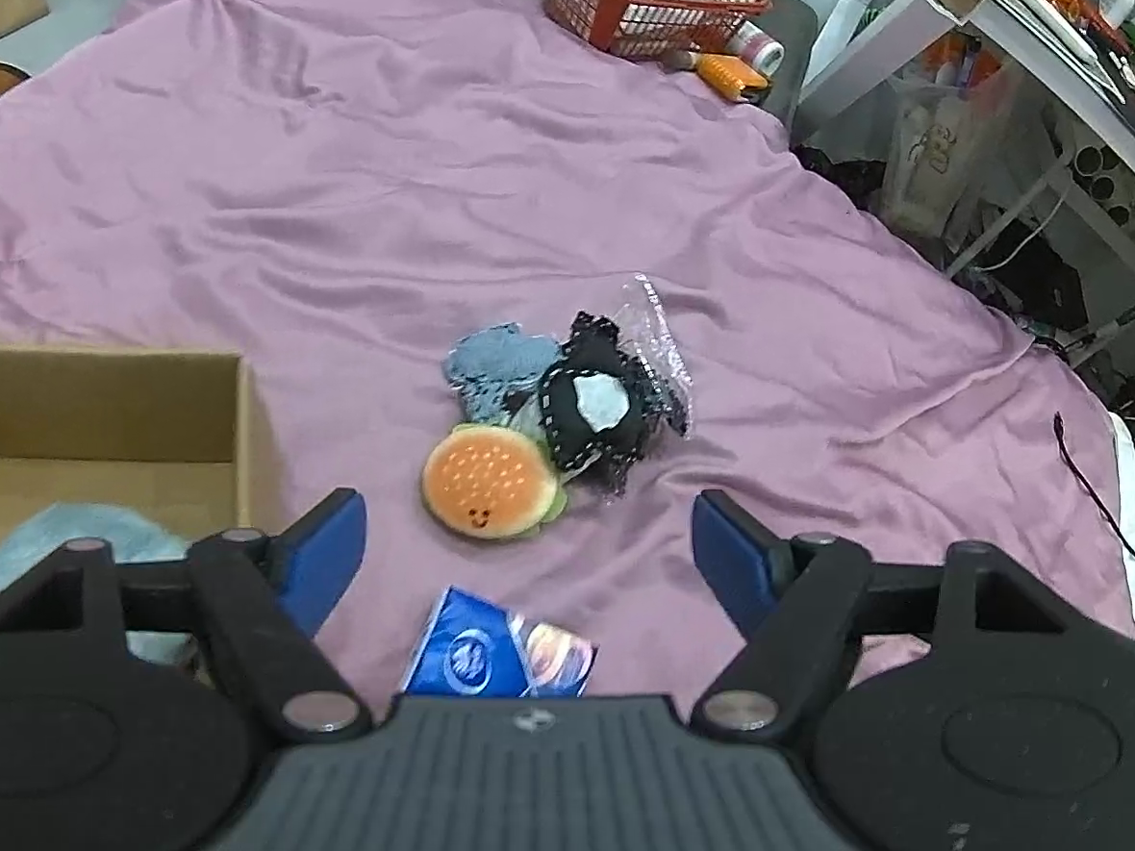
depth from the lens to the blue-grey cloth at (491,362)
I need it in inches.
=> ~14 in.
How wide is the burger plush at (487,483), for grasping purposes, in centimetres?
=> ~6 cm.
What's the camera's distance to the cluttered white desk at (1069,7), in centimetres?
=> ~59 cm.
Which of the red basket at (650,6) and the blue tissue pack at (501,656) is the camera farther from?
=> The red basket.
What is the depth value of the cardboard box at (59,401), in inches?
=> ~9 in.
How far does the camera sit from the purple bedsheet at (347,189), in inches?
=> ~16 in.
